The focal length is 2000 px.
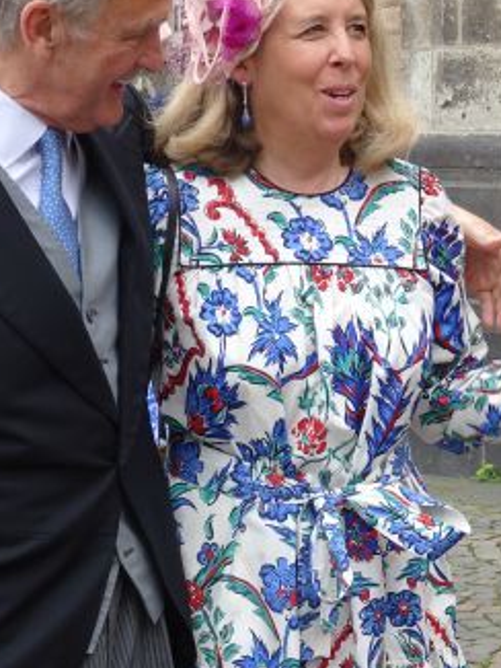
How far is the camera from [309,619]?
3119 millimetres

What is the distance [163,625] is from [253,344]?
1.50ft

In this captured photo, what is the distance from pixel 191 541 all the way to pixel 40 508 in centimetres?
45

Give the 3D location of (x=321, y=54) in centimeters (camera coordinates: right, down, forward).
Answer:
(11, -44, 316)

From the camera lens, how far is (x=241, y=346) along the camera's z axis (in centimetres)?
310

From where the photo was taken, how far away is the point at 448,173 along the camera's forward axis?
408 inches

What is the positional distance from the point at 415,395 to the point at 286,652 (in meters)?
0.47

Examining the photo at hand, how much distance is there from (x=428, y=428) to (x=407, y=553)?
0.34m

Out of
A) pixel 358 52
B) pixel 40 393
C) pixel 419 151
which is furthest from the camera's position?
pixel 419 151

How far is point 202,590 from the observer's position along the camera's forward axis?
3104 mm

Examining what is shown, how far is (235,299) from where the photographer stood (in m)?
3.14

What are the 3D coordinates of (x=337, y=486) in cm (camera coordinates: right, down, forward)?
(14, 24, 315)

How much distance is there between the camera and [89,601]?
108 inches

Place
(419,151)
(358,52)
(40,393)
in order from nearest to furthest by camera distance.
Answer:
1. (40,393)
2. (358,52)
3. (419,151)

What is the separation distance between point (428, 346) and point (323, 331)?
21 cm

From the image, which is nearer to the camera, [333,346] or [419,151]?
[333,346]

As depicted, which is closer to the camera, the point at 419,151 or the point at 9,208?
the point at 9,208

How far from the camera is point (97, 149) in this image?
293 cm

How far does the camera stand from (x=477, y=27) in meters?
10.3

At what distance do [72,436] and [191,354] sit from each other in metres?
0.44

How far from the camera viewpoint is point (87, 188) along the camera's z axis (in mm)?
2920

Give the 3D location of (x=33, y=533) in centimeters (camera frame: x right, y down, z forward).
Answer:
(-29, 27, 270)

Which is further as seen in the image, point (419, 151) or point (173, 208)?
point (419, 151)
